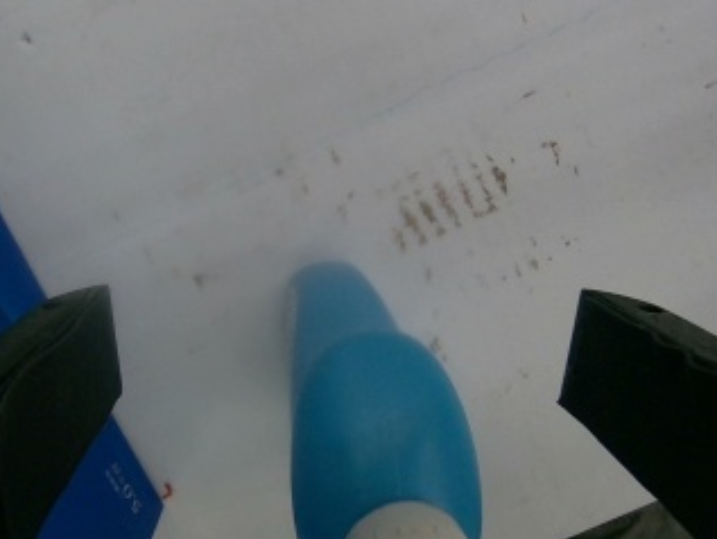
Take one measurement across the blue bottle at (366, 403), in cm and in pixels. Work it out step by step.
Real size: about 4.5 cm
Edge pixels: (296, 404), (459, 402)
Apparent size = sqrt((459 - 296)^2 + (404 - 402)^2) = 163 px
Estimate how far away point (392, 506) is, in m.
0.115
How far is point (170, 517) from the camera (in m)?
0.306
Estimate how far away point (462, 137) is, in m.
0.272
